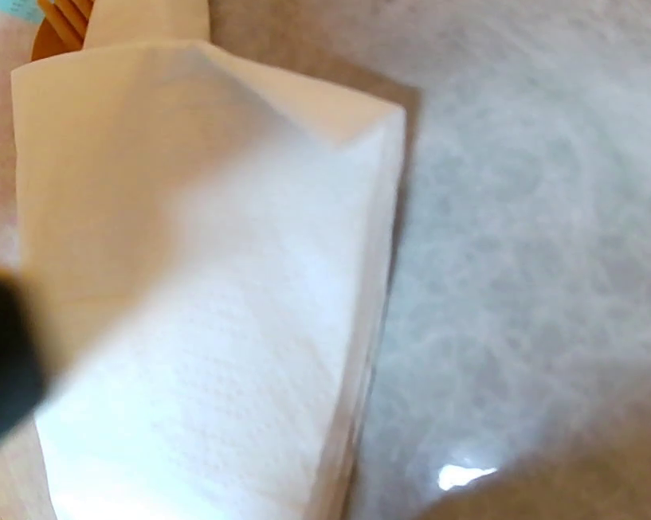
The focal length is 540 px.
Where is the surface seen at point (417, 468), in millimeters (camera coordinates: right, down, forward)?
(13, 28, 68)

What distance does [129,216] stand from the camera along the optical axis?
0.284 feet

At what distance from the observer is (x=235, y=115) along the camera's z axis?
0.074 m

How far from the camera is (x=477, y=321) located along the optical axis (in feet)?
0.201

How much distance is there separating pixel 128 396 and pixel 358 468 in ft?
0.157

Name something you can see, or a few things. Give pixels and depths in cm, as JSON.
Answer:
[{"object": "paper napkin", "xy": [194, 324], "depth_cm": 8.3}]

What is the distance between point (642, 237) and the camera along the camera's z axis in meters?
0.047

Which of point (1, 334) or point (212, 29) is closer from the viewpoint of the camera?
point (1, 334)

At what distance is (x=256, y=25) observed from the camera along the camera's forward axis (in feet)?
0.279

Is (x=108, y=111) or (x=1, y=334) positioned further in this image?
(x=108, y=111)

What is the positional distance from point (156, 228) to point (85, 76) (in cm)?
3.4

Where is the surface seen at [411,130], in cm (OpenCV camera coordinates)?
(1.1, -1.7, 6.6)

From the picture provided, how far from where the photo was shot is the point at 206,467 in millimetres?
87

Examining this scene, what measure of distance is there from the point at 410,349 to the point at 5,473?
12.97 inches

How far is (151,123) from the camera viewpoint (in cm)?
8.1

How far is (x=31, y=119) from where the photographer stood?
9.7 centimetres

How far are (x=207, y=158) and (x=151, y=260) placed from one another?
2.1cm
